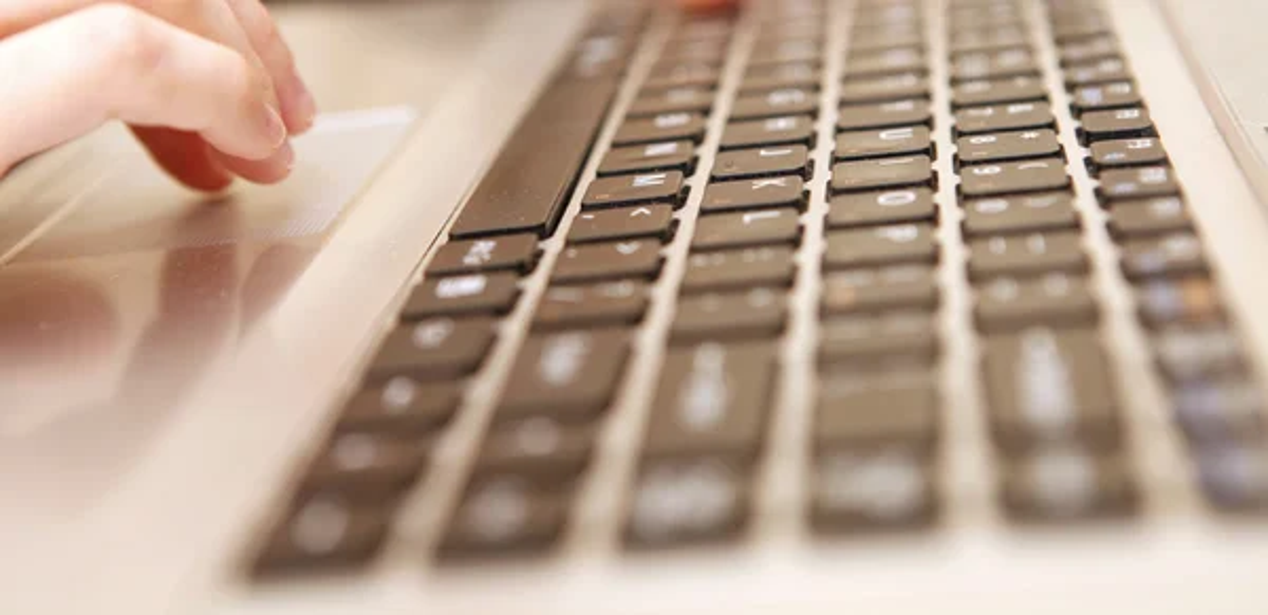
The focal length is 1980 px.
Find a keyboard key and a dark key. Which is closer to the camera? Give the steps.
Keyboard key: at (1068, 487), depth ≈ 20.8 cm
Dark key: at (535, 165), depth ≈ 30.3 cm
Comparison: 20.8 < 30.3
Answer: keyboard key
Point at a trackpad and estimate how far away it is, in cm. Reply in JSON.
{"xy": [216, 218], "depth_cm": 31.2}
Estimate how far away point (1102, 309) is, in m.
0.231
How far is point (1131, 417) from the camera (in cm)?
21.6
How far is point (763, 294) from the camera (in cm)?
24.5
